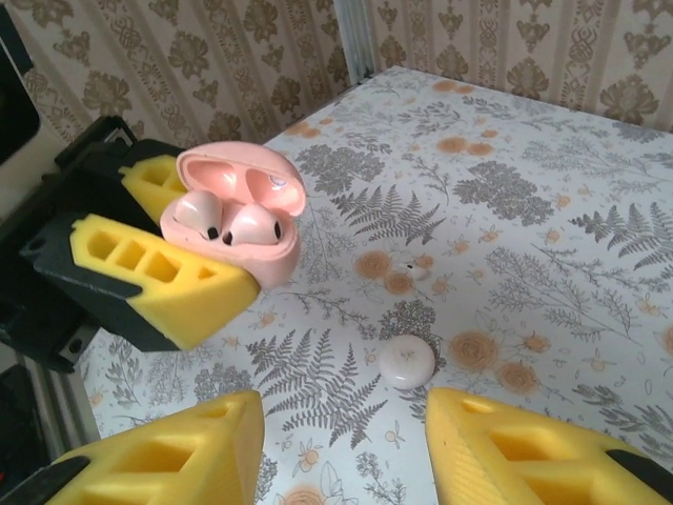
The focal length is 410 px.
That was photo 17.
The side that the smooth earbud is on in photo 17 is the left.
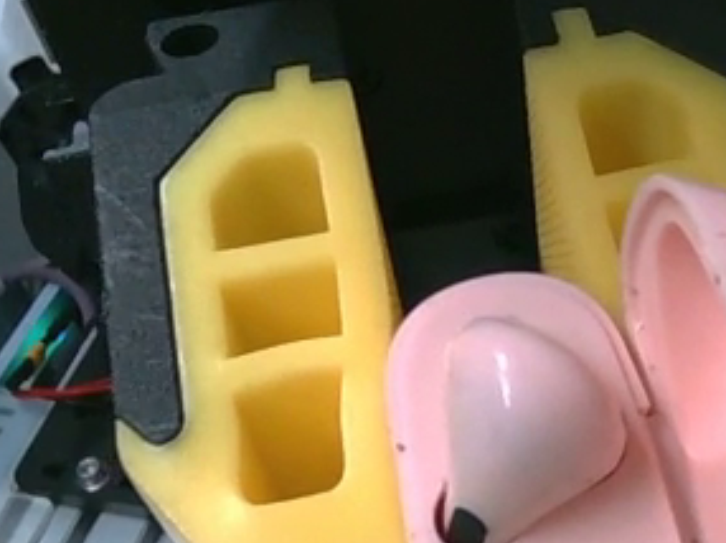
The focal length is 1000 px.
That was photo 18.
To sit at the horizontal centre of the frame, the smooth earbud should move left.
